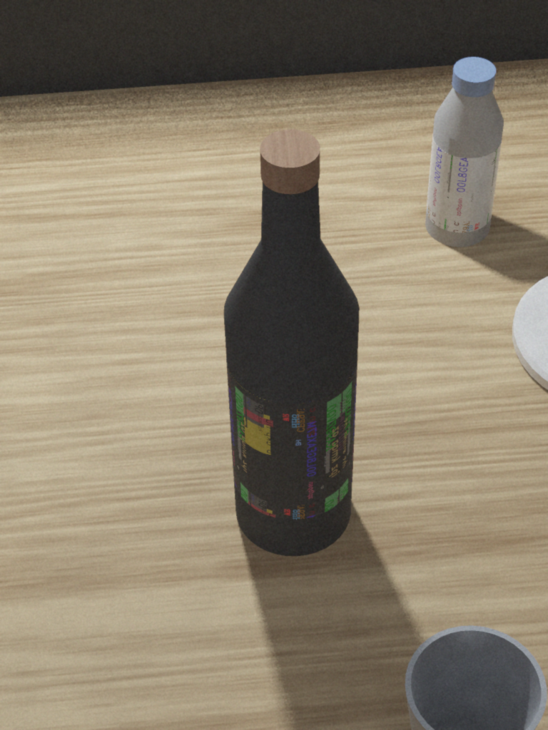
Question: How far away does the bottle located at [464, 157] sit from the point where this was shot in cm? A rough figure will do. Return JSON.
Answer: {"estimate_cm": 101}

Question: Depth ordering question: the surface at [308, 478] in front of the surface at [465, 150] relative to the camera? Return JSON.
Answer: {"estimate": true}

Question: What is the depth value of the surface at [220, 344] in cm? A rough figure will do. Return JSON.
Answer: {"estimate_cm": 101}

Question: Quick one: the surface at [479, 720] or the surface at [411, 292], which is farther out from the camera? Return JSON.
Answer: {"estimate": "surface at [411, 292]"}

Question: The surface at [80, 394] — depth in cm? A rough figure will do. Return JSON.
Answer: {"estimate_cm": 98}

